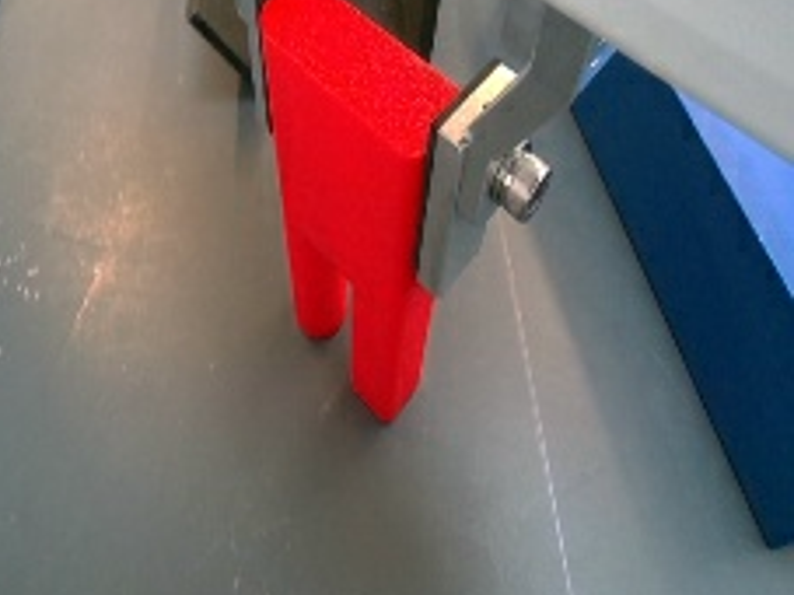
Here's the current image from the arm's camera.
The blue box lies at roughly 18 centimeters from the camera.
